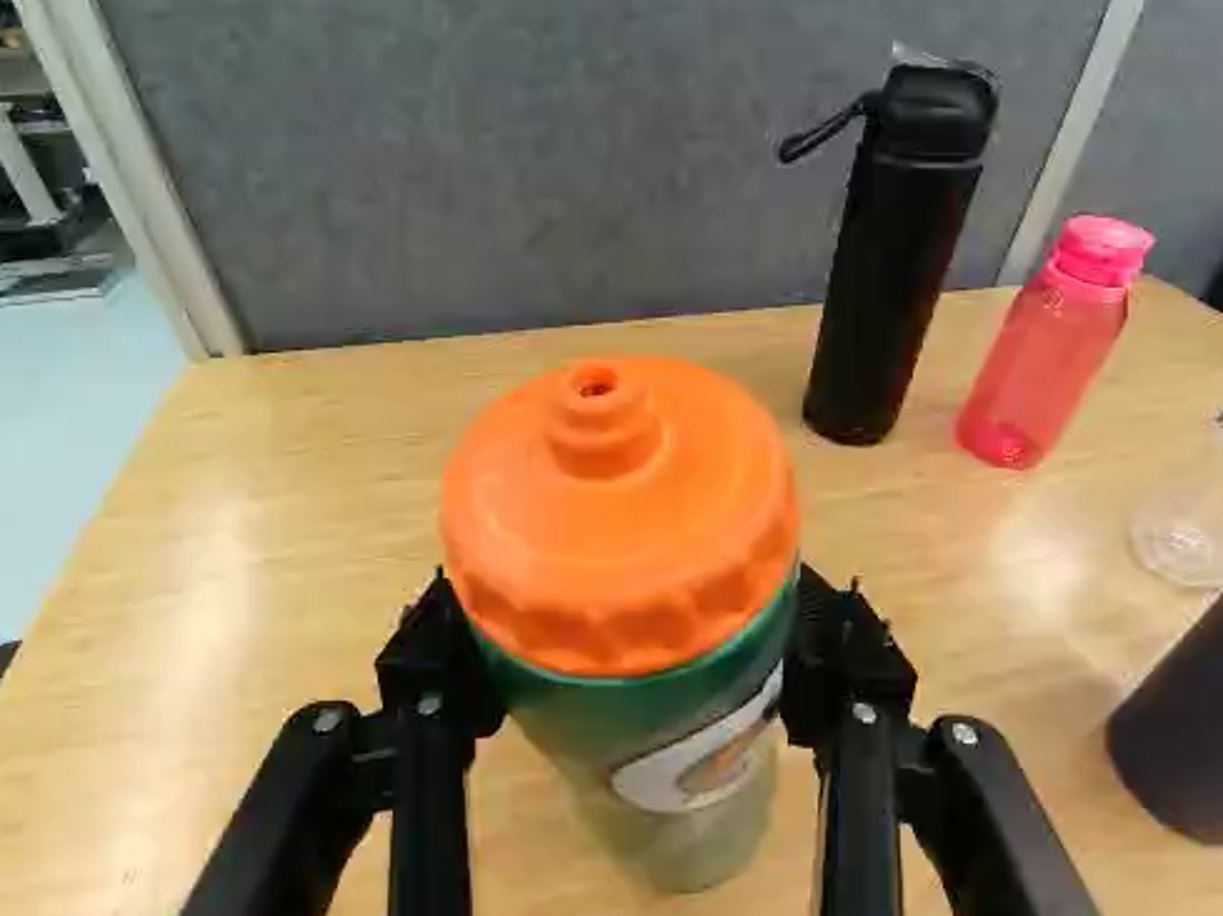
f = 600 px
<question>Work out whether the black bottle seen at (901,254) or the green bottle seen at (639,689) is the more distant one.
[A] the black bottle [B] the green bottle</question>
<answer>A</answer>
<question>Work out whether the grey partition seen at (596,78) or the pink bottle seen at (1046,346) is the more distant one.
[A] the grey partition [B] the pink bottle</question>
<answer>A</answer>
<question>Work out whether the orange cap seen at (616,519) or the wooden bench seen at (223,654) is the more distant one.
[A] the wooden bench [B] the orange cap</question>
<answer>A</answer>
<question>Can you estimate how long the pink bottle seen at (1046,346) is?
[A] 35 cm [B] 18 cm [C] 68 cm</question>
<answer>B</answer>
